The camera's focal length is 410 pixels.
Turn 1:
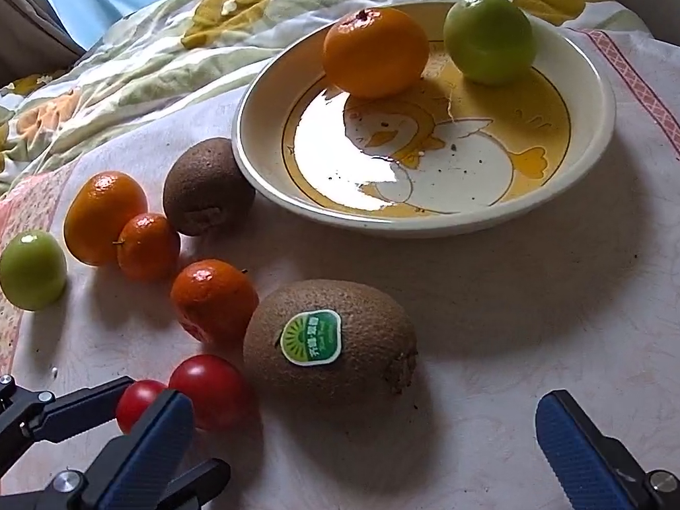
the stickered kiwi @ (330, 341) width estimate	0.041 m
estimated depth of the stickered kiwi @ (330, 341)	0.124 m
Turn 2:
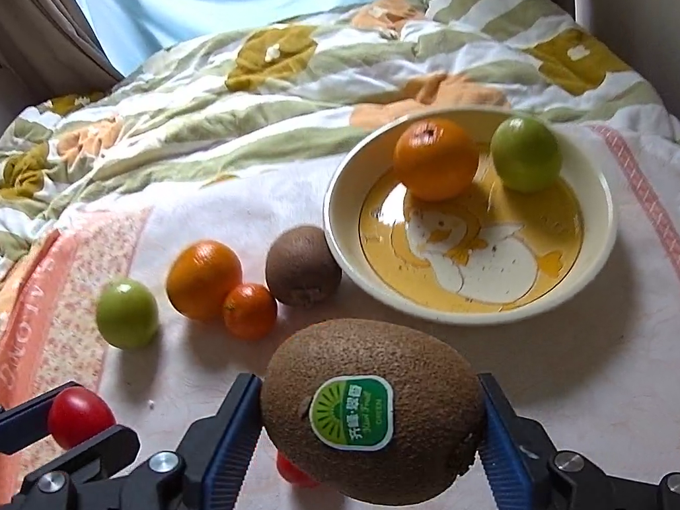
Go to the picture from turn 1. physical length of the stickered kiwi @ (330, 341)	0.060 m
